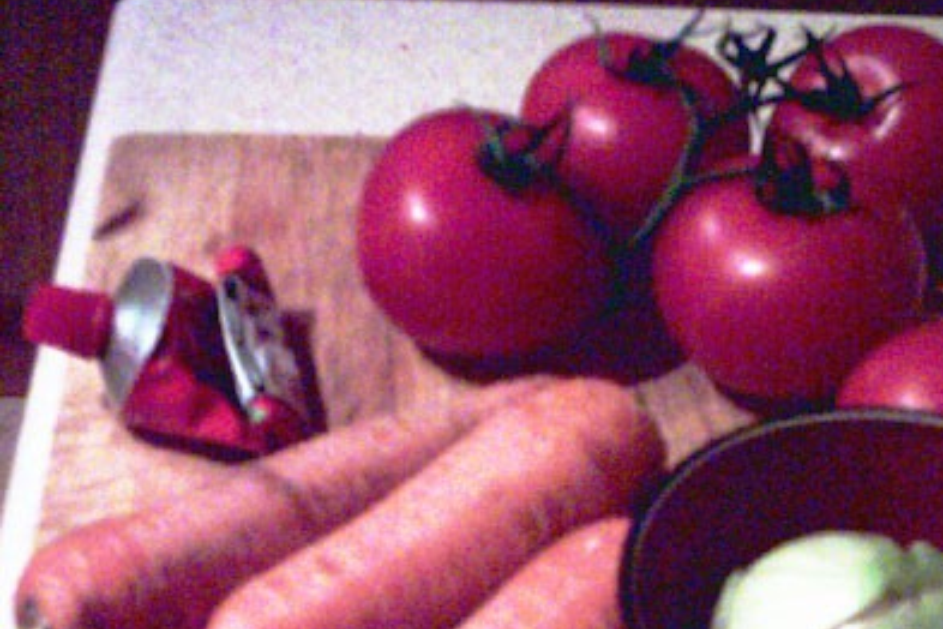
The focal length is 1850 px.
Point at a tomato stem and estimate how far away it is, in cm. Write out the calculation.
Pixel: (797, 181)
Edge pixels: (757, 164), (848, 205)
Apparent span = sqrt((848 - 757)^2 + (205 - 164)^2) = 100 px
Actual span: about 2.6 cm
Depth = focal length * actual span / apparent span = 1850 * 2.6 / 100 = 48.1 cm
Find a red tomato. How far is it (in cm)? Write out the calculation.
Pixel: (783, 286)
Edge pixels: (653, 282), (920, 294)
Apparent span = sqrt((920 - 653)^2 + (294 - 282)^2) = 267 px
Actual span: about 7.0 cm
Depth = focal length * actual span / apparent span = 1850 * 7.0 / 267 = 48.5 cm
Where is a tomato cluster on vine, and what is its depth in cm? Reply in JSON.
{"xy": [685, 200], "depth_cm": 51.2}
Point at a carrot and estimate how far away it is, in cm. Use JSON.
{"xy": [217, 541], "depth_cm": 45.5}
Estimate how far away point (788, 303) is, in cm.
48.4
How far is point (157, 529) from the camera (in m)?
0.451
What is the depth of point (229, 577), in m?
0.457
